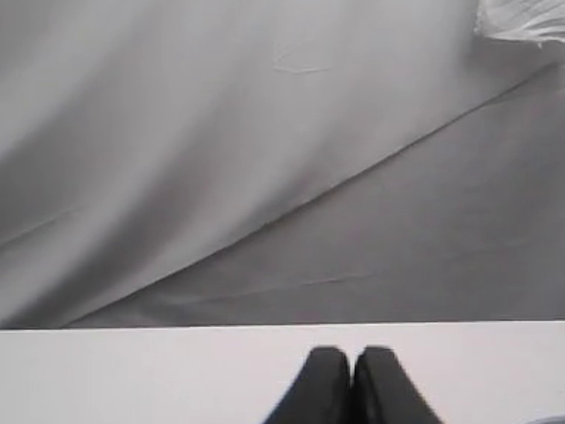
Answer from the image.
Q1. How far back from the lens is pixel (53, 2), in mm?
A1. Maybe 1137 millimetres.

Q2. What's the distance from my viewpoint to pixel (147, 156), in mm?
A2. It's about 1171 millimetres away.

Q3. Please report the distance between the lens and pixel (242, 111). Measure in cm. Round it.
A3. Close to 112 centimetres.

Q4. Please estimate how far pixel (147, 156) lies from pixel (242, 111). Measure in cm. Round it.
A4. Looks like 17 centimetres.

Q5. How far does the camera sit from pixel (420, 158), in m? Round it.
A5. 1.09 metres from the camera.

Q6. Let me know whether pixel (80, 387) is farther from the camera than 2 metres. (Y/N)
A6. N.

